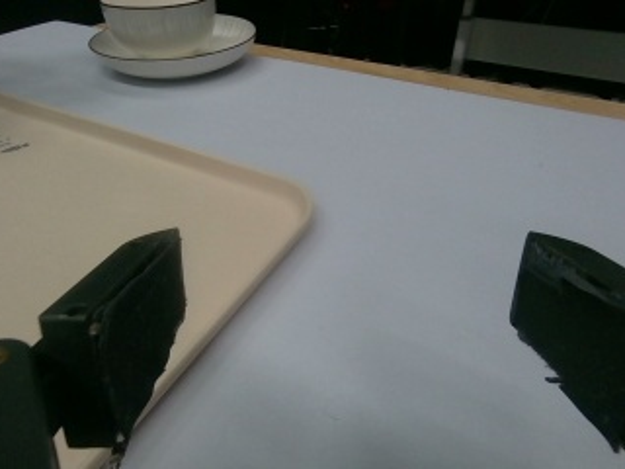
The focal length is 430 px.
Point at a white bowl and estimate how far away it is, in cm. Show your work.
Pixel: (161, 28)
Opposite edges: (110, 29), (211, 29)
Size in pixels = 211 - 110 = 101 px
Real size: about 9.9 cm
Distance = focal length * real size / size in pixels = 430 * 9.9 / 101 = 42.1 cm
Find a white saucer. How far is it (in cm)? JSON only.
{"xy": [229, 42], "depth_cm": 46.1}
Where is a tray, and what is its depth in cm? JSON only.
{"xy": [32, 186], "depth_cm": 29.1}
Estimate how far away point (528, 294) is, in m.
0.087
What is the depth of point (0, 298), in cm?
21.4
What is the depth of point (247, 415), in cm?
16.8
